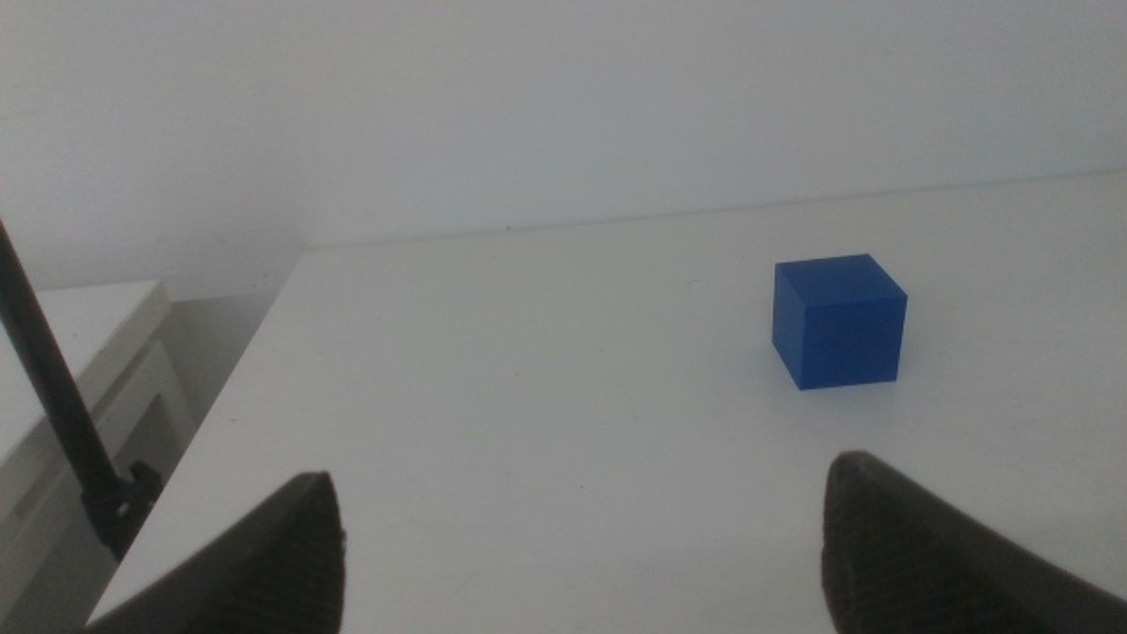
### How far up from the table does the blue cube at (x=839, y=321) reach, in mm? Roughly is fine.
About 51 mm

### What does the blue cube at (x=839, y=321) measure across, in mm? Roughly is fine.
About 66 mm

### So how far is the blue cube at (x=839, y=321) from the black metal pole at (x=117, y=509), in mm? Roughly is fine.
About 412 mm

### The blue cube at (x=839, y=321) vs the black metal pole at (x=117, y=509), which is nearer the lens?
The blue cube

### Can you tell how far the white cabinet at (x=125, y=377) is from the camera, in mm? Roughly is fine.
About 577 mm

